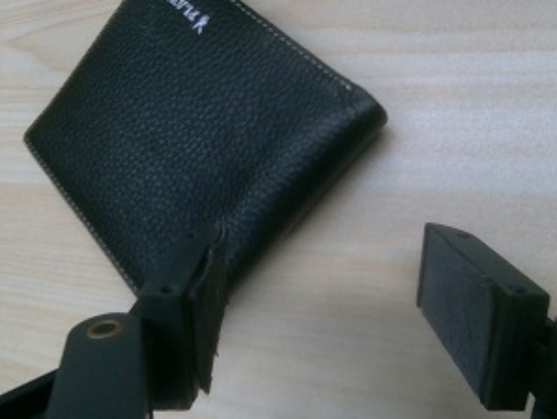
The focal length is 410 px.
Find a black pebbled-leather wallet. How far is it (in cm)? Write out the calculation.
Pixel: (202, 126)
Edge pixels: (91, 233), (281, 34)
Span in pixels = sqrt((281 - 91)**2 + (233 - 34)**2) = 275 px
Physical span ~ 9.9 cm
Depth = focal length * physical span / span in pixels = 410 * 9.9 / 275 = 14.8 cm
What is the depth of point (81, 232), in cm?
17.3
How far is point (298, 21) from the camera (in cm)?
14.4
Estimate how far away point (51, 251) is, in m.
0.179
